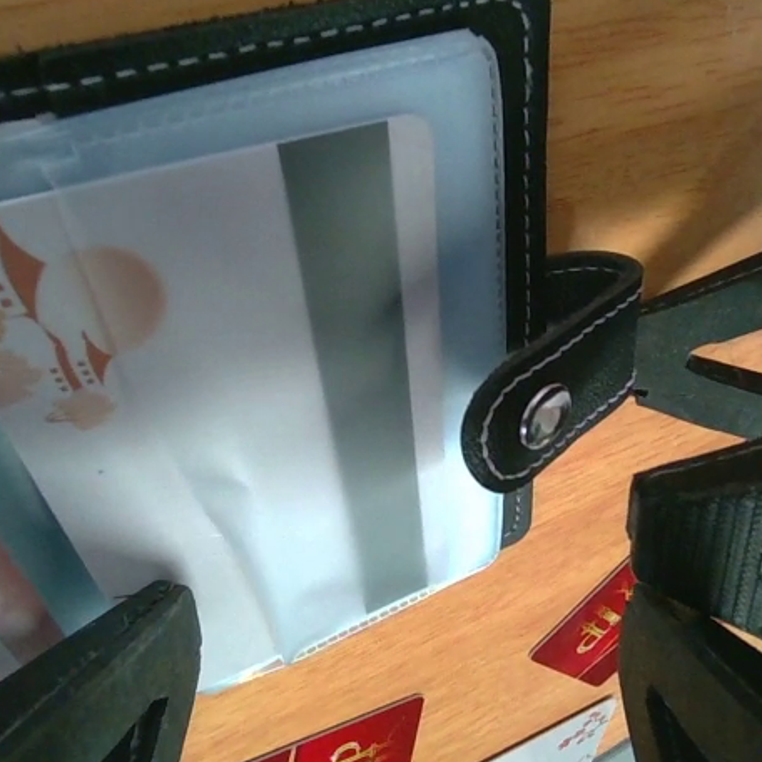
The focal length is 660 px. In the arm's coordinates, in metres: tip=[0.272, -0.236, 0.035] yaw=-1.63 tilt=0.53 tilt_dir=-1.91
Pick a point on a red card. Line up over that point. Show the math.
Red card: at (363, 756)
Spot straight below the gripper: (365, 553)
Gap right in the image ≈ 0.002 m
Gap up in the image ≈ -0.088 m
Image right, in the arm's axes = (cos(yaw), sin(yaw)) = (cos(-1.63), sin(-1.63)) = (-0.059, -0.998)
Image up, in the arm's axes = (-sin(yaw), cos(yaw)) = (0.998, -0.059)
Move = gap right * image right + gap up * image up = 0.002 * (-0.059, -0.998) + (-0.088) * (0.998, -0.059) = (-0.088, 0.003) m
Goal = tip + move = (0.272, -0.236) + (-0.088, 0.003) = (0.184, -0.233) m
Distance to move = sqrt((-0.088)^2 + 0.003^2) = 0.088 m
Lined up to begin with (within 0.02 m)? 0.088 >= 0.02, so no
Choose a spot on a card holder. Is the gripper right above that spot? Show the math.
Card holder: at (184, 213)
Spot straight below the gripper: (365, 553)
Gap right in the image ≈ -0.017 m
Gap up in the image ≈ 0.058 m
Image right, in the arm's axes = (cos(yaw), sin(yaw)) = (cos(-1.63), sin(-1.63)) = (-0.059, -0.998)
Image up, in the arm's axes = (-sin(yaw), cos(yaw)) = (0.998, -0.059)
Move = gap right * image right + gap up * image up = -0.017 * (-0.059, -0.998) + 0.058 * (0.998, -0.059) = (0.059, 0.014) m
Goal = tip + move = (0.272, -0.236) + (0.059, 0.014) = (0.331, -0.222) m
Distance to move = sqrt(0.059^2 + 0.014^2) = 0.061 m
Lined up (within 0.02 m)? 0.061 >= 0.02, so no
